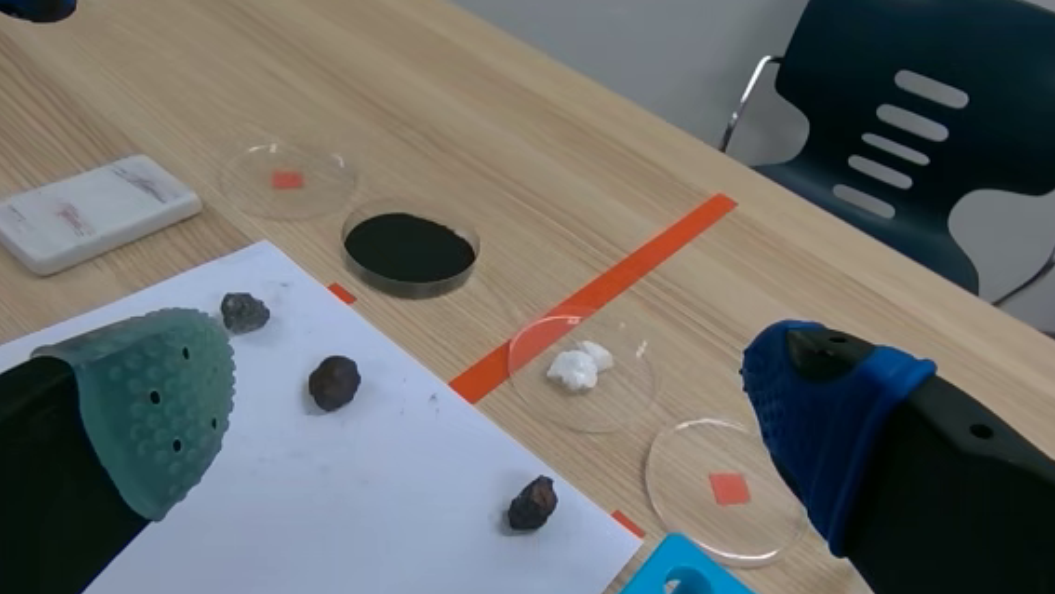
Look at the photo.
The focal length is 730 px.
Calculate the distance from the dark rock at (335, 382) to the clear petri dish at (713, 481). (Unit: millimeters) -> 211
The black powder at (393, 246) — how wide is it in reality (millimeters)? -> 83
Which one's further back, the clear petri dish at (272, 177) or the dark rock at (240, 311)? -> clear petri dish
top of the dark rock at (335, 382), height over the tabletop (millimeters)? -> 22
